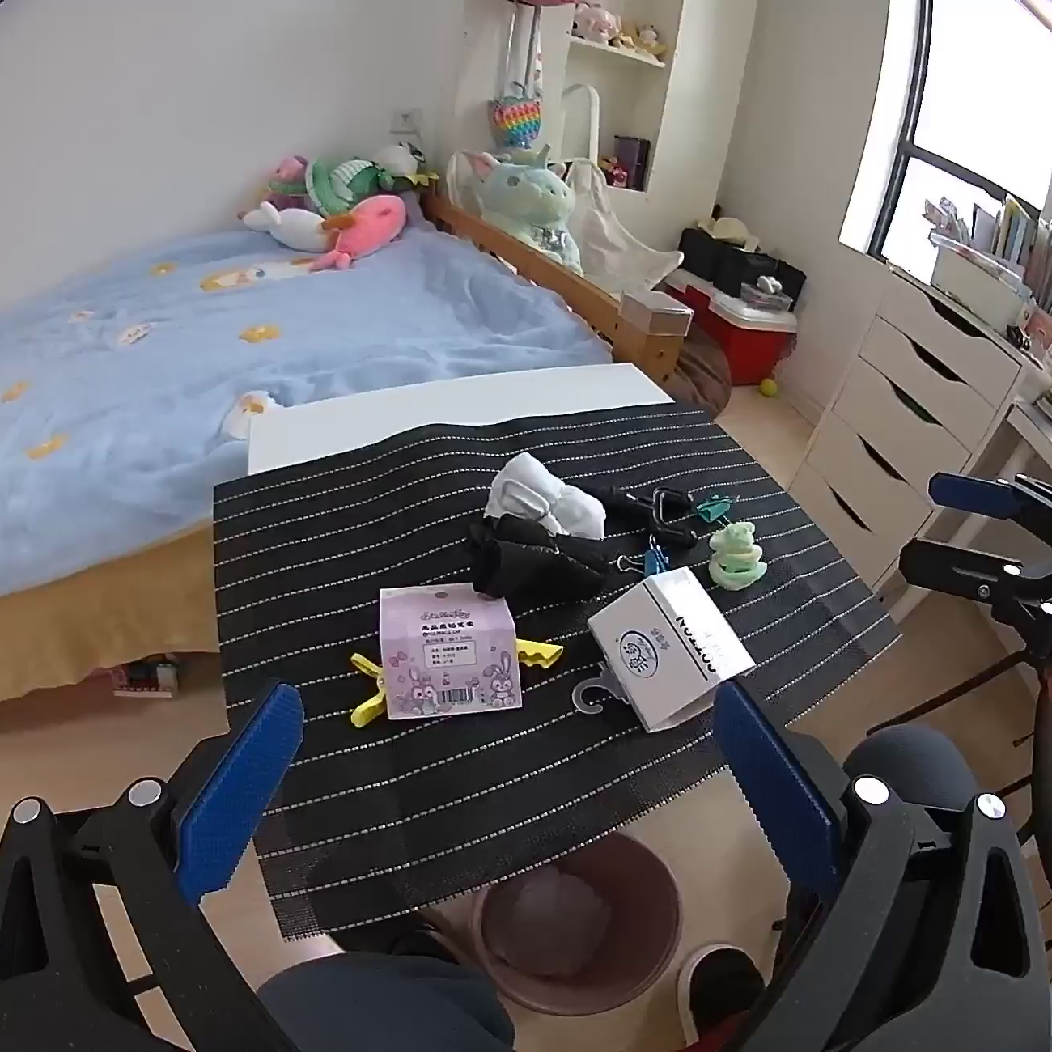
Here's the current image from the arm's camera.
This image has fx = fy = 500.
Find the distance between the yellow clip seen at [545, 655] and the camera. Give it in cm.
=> 23.4 cm
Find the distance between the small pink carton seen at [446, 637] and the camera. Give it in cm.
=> 22.5 cm
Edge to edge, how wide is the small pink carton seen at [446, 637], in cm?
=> 6.3 cm
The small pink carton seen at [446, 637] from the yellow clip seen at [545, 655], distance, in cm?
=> 4.8 cm
